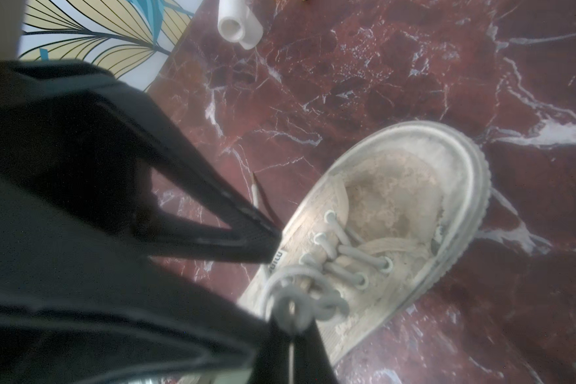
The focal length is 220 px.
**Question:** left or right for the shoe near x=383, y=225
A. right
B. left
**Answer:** A

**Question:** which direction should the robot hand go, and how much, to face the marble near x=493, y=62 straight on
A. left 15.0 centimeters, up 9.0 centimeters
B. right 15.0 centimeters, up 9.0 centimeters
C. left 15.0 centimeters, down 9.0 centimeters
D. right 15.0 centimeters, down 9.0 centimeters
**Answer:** B

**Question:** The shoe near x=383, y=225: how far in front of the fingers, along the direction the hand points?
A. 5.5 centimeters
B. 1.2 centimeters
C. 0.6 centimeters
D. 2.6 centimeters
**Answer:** A

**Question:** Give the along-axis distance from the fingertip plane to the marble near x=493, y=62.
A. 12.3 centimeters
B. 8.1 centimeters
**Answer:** A

